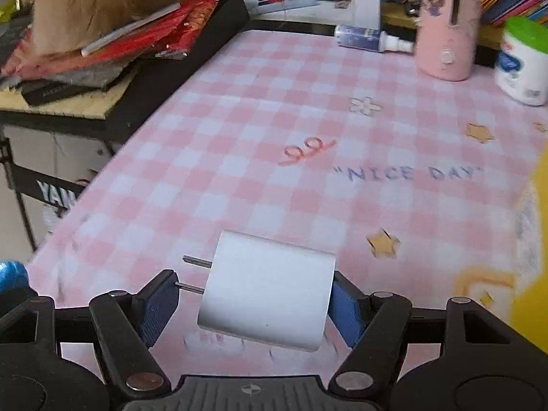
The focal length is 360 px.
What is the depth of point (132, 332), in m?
0.07
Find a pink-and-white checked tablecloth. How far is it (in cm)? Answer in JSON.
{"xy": [262, 143], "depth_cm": 37.2}
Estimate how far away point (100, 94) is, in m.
0.47
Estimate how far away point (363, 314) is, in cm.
9.4
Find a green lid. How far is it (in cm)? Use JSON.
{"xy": [533, 36], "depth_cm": 31.5}
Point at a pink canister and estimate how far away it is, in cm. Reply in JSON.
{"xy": [448, 24], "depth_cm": 36.1}
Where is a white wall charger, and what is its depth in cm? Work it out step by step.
Position in the image: (269, 291)
Endpoints: (256, 342), (279, 242)
Size in the image = sqrt((279 - 256)^2 + (342 - 242)^2) = 103 px
Real size: about 3.7 cm
Depth = focal length * real size / size in the image = 360 * 3.7 / 103 = 12.9 cm
